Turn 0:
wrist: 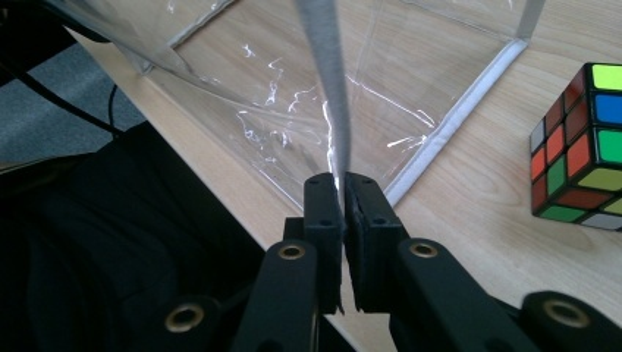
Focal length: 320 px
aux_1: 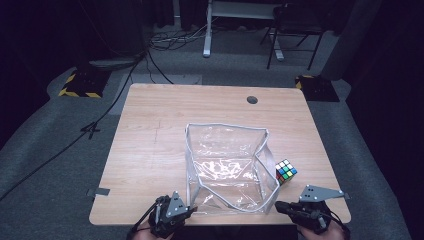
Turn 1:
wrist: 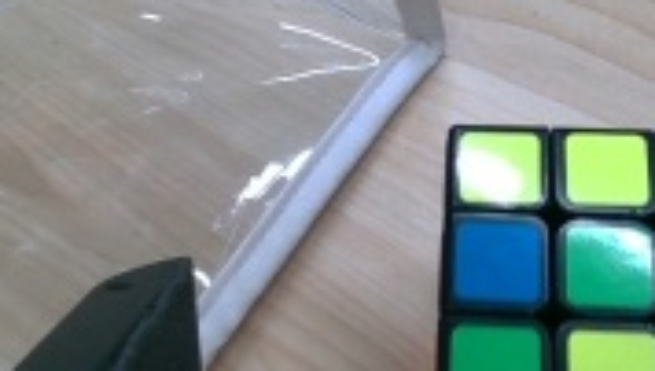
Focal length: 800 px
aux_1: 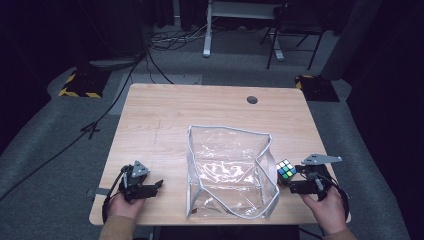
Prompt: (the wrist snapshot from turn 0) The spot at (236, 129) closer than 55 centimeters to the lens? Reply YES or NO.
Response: YES.

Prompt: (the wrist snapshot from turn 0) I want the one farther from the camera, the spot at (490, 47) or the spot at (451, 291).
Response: The spot at (490, 47).

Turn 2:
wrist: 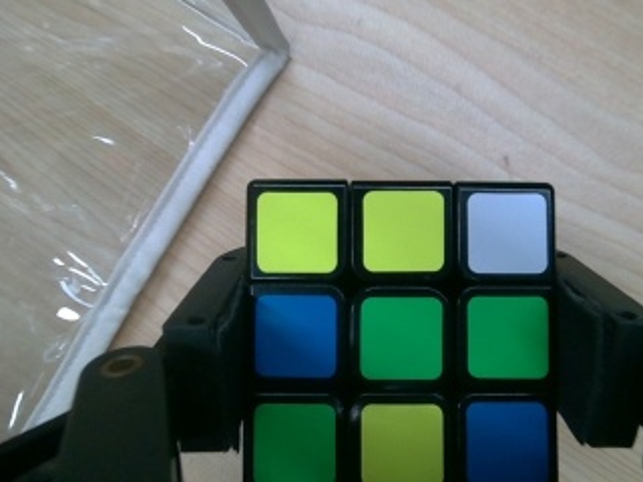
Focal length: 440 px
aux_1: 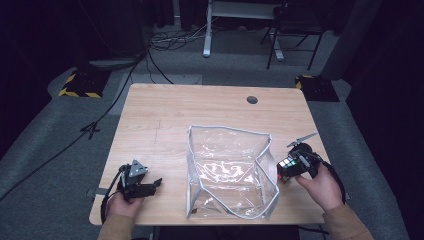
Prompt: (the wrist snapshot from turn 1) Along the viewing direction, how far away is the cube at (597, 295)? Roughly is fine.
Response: About 13 centimeters.

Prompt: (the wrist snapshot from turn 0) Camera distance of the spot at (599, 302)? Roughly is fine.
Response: About 15 centimeters.

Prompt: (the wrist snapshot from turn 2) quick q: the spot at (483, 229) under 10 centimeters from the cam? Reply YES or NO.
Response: YES.

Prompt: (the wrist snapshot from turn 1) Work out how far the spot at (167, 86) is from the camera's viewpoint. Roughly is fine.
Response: About 23 centimeters.

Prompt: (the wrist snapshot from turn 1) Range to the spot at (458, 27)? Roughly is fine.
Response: About 23 centimeters.

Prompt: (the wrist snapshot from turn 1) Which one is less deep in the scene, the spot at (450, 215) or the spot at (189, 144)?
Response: The spot at (450, 215).

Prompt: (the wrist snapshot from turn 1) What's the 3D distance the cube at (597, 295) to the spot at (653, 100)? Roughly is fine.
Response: About 10 centimeters.

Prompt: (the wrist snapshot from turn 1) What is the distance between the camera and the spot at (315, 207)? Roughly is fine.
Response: About 20 centimeters.

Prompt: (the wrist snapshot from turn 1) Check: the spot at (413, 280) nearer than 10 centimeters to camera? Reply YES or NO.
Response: NO.

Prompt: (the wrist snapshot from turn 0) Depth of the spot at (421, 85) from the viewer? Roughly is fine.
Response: About 23 centimeters.

